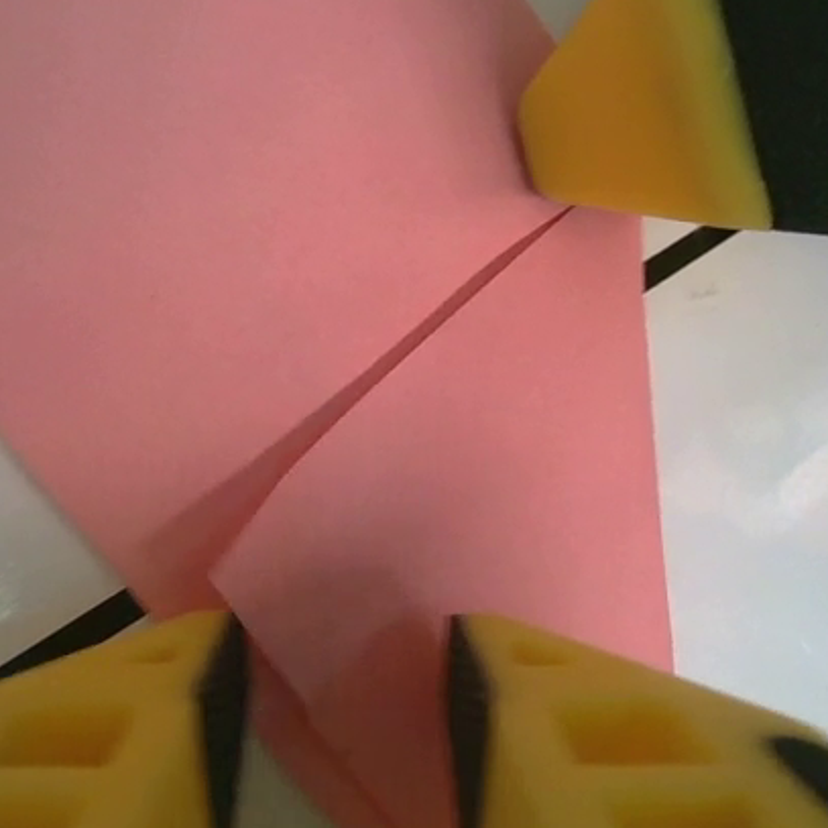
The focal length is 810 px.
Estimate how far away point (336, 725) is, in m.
0.098
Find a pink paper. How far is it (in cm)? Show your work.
Pixel: (485, 485)
Opposite edges: (389, 374), (622, 652)
Apparent size = √((622 − 389)² + (652 − 374)²) = 363 px
Actual size ≈ 5.0 cm
Depth = focal length × actual size / apparent size = 810 × 5.0 / 363 = 11.2 cm
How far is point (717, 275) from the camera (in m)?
0.123
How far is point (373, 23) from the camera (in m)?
0.114
